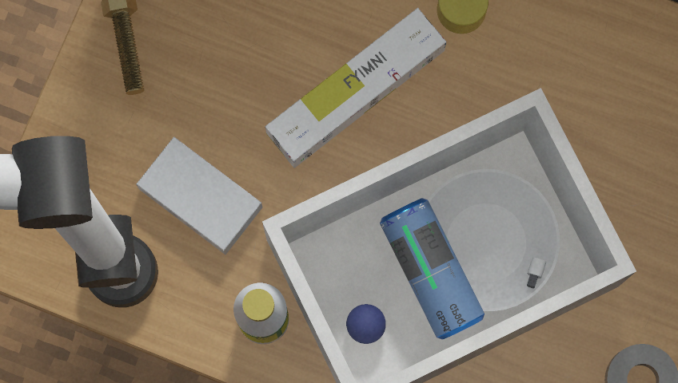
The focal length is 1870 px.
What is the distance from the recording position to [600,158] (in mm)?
1929

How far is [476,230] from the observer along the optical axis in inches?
75.13

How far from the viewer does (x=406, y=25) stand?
1.913 meters

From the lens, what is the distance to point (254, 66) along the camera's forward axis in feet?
6.384

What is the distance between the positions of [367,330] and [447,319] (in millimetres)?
85

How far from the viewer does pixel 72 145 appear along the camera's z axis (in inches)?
54.98

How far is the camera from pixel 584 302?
6.179ft

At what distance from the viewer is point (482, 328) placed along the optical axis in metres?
1.895

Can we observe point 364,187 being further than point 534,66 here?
No

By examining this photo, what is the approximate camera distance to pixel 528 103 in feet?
5.958

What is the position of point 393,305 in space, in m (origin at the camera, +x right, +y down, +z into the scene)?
(0.055, 0.115, 1.899)

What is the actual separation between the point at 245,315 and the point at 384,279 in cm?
17.9

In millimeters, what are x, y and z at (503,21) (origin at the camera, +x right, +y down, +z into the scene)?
(171, -177, 1954)

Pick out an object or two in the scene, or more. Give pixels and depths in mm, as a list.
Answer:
- plate [497,233]: 1908 mm
- box [356,88]: 1901 mm

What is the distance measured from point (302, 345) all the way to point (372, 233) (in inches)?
5.31

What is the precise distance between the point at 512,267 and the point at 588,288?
5.24 inches
